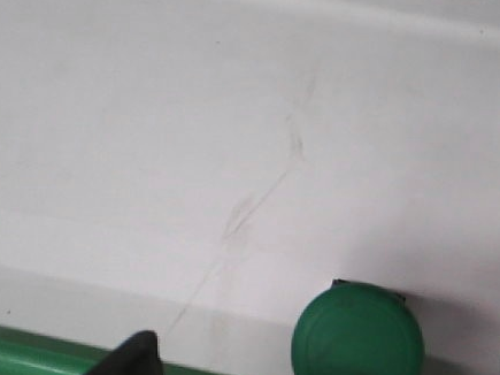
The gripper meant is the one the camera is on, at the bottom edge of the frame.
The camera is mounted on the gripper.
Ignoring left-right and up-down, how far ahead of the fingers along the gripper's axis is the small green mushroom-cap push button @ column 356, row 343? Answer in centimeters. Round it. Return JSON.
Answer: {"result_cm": 4}
